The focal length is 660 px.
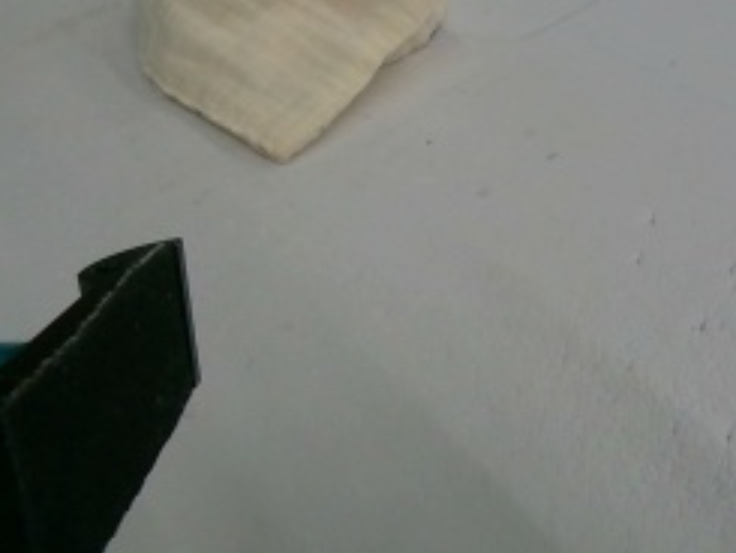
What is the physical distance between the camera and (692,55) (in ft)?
0.87

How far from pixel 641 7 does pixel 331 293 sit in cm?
21.7

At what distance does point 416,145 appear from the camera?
23.1cm

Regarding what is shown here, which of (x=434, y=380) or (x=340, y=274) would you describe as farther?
(x=340, y=274)

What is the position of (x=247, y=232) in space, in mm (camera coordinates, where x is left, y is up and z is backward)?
(37, 14, -206)

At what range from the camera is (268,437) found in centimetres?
16.2

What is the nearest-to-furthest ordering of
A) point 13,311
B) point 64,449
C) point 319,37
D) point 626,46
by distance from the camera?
point 64,449, point 13,311, point 319,37, point 626,46

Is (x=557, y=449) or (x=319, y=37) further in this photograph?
(x=319, y=37)

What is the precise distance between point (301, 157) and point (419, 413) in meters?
0.11

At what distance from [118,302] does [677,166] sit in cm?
20.2

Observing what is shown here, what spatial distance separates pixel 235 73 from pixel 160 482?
15.0 cm

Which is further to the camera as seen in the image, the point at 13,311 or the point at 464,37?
the point at 464,37

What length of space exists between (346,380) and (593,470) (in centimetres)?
6.4

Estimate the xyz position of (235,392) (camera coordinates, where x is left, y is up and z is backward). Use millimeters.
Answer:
(33, -29, -170)

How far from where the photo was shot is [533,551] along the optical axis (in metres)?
0.14

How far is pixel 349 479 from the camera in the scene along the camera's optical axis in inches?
6.07

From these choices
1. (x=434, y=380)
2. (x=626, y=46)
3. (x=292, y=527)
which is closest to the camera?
(x=292, y=527)

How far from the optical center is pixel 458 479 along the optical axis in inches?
6.02

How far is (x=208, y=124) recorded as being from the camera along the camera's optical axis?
242 millimetres

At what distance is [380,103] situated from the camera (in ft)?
0.81

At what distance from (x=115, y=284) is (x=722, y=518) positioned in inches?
5.43

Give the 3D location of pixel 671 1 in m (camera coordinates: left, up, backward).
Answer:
(-0.144, 0.131, -0.295)

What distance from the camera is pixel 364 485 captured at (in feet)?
0.50
